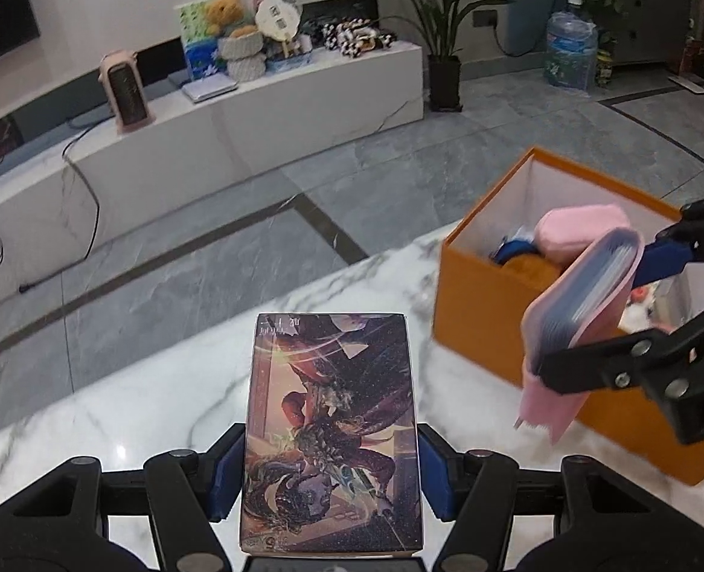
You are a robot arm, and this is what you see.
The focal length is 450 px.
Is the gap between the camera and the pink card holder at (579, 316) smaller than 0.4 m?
yep
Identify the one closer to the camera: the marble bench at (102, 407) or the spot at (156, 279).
marble bench at (102, 407)
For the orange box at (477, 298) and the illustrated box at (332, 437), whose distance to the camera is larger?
orange box
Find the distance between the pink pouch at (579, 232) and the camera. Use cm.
36.5
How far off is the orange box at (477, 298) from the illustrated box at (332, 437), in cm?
24.0
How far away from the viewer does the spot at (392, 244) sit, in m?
1.147
